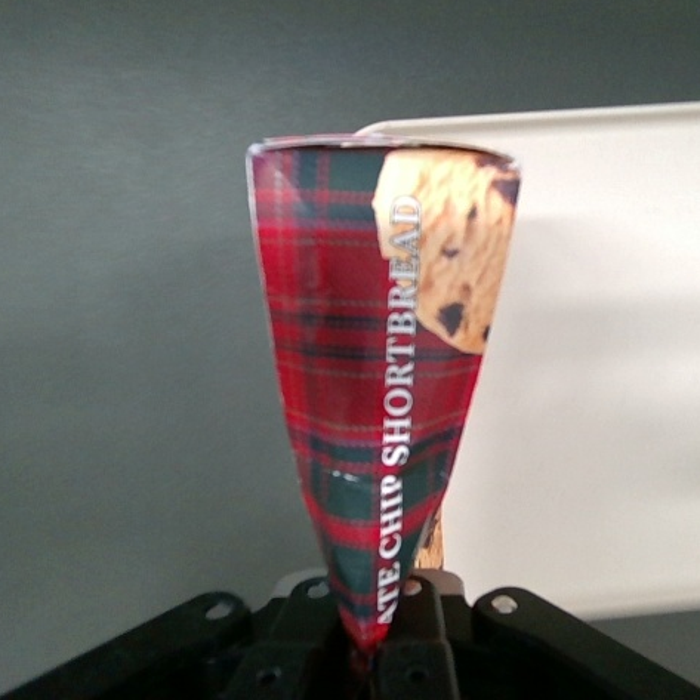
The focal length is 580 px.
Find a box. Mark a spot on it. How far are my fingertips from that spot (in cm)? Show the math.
Where the fingertips would meet: at (372, 536), depth ≈ 16.3 cm
Box: at (382, 375), depth ≈ 9.3 cm
Forward = object depth - fingertip depth = 9.3 - 16.3 = -7.0 cm
Right of the fingertips ≈ 0.7 cm
Down from the fingertips ≈ -4.9 cm
Distance = √(forward² + right² + down²) = √((-7.0)² + 0.7² + (-4.9)²) = 8.6 cm
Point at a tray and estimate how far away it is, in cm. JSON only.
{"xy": [678, 358], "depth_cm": 30.7}
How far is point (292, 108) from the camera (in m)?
0.27
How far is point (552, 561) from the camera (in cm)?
32.6
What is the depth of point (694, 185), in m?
0.29
